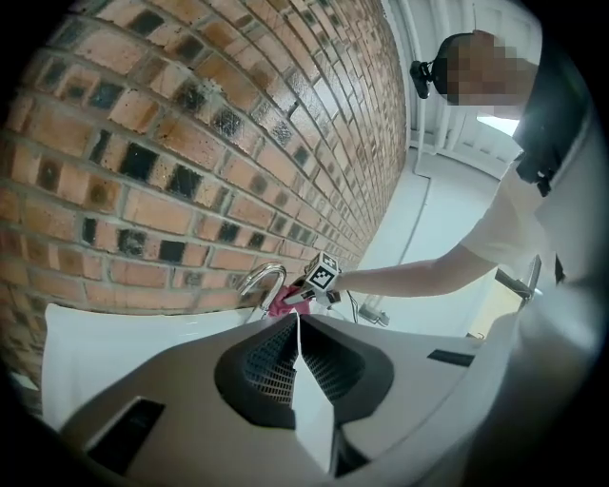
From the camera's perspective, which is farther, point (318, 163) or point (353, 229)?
point (353, 229)

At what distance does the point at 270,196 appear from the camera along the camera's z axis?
321 millimetres

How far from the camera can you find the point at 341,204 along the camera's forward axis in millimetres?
594

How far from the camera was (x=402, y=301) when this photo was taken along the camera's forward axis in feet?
4.087

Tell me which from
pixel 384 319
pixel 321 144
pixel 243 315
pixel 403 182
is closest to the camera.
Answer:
pixel 321 144

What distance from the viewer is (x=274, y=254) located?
0.425 m

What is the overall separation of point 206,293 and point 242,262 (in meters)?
0.118

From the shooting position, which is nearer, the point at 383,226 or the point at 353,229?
the point at 353,229

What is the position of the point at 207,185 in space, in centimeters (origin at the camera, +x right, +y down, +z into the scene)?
(-16.2, -9.7, 21.1)

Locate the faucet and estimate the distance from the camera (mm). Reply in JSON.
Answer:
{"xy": [265, 269], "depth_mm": 285}

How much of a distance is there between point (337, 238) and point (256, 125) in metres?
0.610

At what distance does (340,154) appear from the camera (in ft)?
1.430

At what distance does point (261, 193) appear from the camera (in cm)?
29.9

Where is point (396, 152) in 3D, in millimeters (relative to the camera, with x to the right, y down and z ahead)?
(775, -735, 947)

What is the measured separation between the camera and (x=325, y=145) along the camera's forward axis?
14.47 inches

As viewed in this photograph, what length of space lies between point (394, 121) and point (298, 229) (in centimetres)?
100.2

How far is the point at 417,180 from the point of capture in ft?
4.414

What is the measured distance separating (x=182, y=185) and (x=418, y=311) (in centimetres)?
186.4
